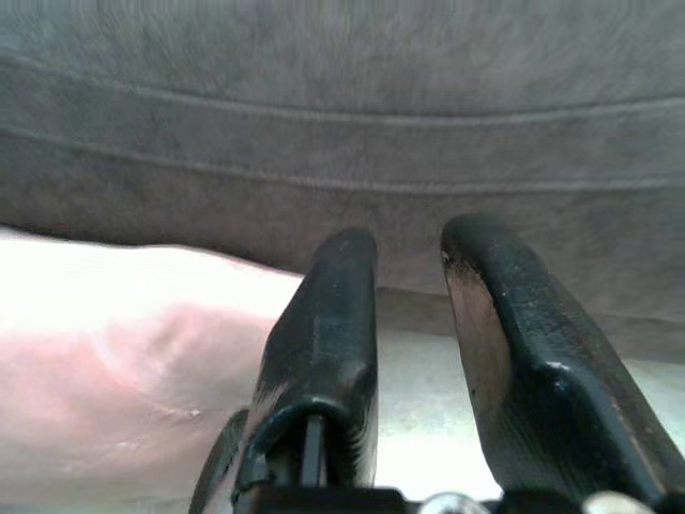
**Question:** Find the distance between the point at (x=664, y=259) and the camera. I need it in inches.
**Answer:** 10.1

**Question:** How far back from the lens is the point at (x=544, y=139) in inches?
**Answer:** 8.5

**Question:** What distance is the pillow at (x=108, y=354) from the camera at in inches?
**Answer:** 9.5

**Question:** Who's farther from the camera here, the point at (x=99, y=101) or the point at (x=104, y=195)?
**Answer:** point at (x=104, y=195)

